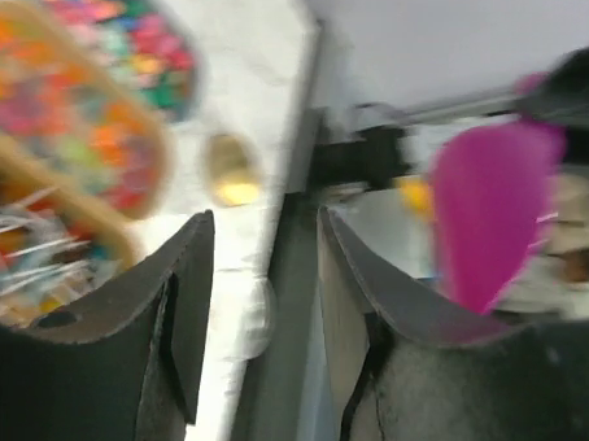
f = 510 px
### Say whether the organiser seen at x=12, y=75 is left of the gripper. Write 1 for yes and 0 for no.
1

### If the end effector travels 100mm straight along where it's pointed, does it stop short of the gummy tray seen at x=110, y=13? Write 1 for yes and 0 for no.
1

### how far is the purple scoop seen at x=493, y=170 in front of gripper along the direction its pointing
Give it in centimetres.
4.7cm

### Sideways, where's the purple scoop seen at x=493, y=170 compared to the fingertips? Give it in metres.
Right by 0.093m

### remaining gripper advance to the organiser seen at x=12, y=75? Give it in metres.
0.184m

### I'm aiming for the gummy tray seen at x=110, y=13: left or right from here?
Left

